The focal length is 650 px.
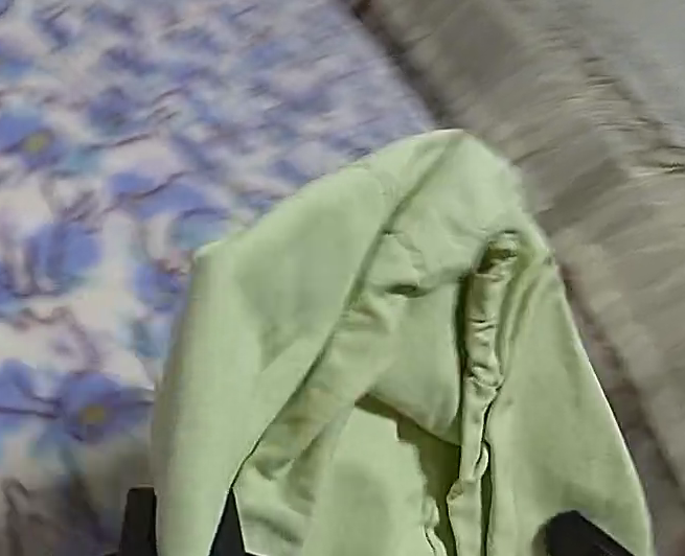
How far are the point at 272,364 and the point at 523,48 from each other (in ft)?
4.797

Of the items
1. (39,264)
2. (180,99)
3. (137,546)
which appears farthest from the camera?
(180,99)

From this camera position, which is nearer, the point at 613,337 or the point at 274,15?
the point at 274,15

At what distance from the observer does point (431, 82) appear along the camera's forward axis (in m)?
1.526

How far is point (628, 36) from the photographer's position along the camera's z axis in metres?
1.378

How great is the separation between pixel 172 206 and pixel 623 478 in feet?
1.015

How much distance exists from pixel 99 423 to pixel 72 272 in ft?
0.288

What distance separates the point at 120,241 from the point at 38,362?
10.9 centimetres

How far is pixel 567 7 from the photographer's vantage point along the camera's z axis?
1448 mm

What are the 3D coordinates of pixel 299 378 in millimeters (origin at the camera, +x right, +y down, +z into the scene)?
(-9, 21, 136)

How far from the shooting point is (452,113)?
1.455 metres

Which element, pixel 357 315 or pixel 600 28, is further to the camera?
pixel 600 28

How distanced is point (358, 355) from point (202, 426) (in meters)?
0.053

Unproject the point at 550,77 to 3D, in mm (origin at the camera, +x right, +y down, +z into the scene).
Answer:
(487, -447, 1356)

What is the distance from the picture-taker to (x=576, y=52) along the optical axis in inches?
54.25

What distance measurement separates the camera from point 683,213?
114.4 cm

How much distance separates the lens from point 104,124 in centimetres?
41.3

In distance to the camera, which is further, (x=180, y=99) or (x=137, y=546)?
(x=180, y=99)

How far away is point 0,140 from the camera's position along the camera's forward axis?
0.329 meters

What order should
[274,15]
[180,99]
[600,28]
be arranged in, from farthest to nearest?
1. [600,28]
2. [274,15]
3. [180,99]

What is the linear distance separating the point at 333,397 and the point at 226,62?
0.560 meters

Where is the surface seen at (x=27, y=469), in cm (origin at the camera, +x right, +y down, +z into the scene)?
(-12.0, 7.4, 21.9)

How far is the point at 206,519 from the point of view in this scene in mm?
102
